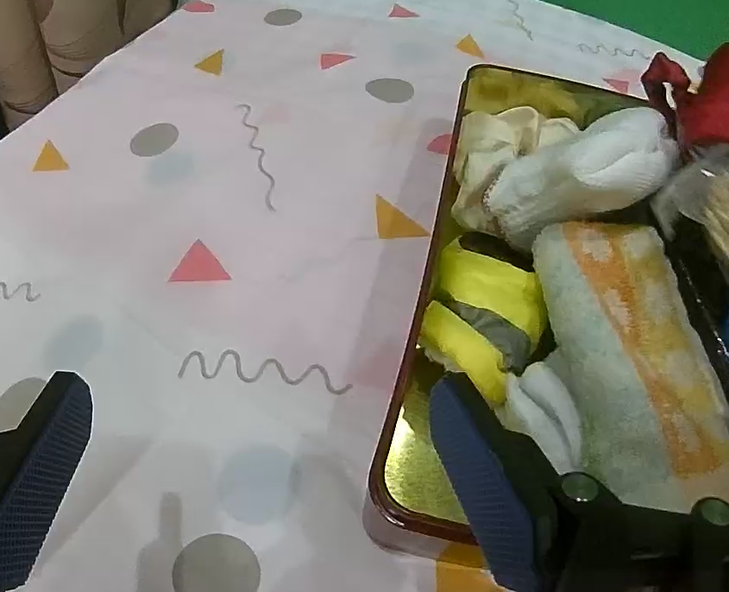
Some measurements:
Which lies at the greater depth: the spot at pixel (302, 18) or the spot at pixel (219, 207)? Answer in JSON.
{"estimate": "spot at pixel (302, 18)"}

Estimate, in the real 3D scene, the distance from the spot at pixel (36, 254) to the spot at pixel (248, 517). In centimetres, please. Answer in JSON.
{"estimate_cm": 17.8}

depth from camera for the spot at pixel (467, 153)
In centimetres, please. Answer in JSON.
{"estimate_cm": 25.0}

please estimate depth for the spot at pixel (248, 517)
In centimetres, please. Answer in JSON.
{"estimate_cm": 18.1}

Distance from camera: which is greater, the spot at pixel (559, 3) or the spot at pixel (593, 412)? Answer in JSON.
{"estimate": "spot at pixel (559, 3)"}

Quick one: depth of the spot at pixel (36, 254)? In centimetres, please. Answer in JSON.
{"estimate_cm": 24.2}

